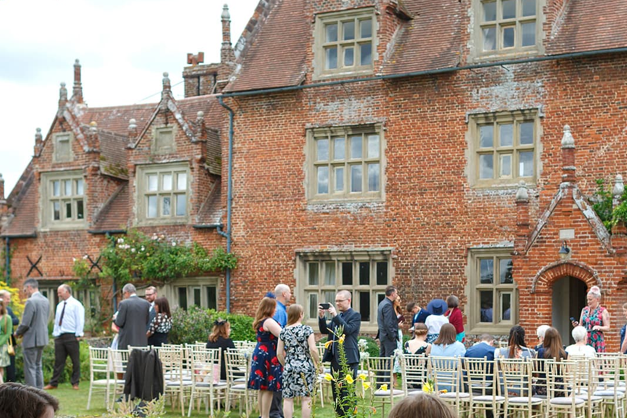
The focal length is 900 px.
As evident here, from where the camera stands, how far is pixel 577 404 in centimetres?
1030

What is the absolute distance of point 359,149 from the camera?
20.4m

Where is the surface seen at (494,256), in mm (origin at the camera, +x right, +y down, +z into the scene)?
(3787, 993, 18472)

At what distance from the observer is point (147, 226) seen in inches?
921

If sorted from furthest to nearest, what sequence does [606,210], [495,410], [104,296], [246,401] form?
[104,296], [606,210], [246,401], [495,410]

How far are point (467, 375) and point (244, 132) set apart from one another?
40.0ft

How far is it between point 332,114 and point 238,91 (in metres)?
2.55

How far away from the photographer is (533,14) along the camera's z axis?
18.6 m

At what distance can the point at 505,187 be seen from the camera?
18389 millimetres

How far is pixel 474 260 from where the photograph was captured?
735 inches

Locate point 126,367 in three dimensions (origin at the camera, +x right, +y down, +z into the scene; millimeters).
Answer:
(-2757, 2352, 13448)

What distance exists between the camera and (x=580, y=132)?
17.7 meters

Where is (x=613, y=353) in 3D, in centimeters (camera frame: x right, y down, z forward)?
(469, 224, 1354)

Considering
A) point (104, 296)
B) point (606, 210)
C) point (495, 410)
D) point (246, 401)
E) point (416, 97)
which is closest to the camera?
point (495, 410)

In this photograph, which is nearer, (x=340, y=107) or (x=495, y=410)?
(x=495, y=410)

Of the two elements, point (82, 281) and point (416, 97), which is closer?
point (416, 97)

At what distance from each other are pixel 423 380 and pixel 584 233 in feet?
21.4

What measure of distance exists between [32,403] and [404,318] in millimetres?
16132

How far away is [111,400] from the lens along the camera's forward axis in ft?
43.2

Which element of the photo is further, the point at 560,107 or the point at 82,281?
the point at 82,281

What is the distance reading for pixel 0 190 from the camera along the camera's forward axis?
26180 millimetres

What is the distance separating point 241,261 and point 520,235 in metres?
7.31

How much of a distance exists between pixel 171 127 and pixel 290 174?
13.7 ft
